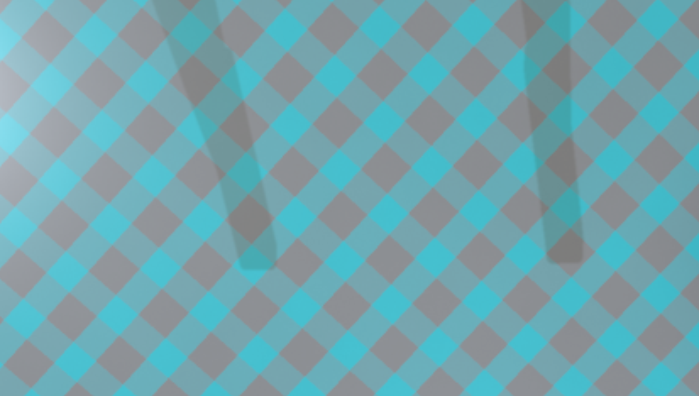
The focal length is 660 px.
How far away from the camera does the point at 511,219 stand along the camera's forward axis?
18.1 centimetres

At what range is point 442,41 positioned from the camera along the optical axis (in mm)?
183

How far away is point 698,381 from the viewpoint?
0.575ft

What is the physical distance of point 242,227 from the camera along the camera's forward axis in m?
0.19

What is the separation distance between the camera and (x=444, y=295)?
0.18 m

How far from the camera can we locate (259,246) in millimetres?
190

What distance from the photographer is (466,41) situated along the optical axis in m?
0.18

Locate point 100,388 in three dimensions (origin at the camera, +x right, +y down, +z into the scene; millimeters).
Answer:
(-69, 55, 197)

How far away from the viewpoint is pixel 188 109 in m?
0.19

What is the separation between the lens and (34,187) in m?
0.20
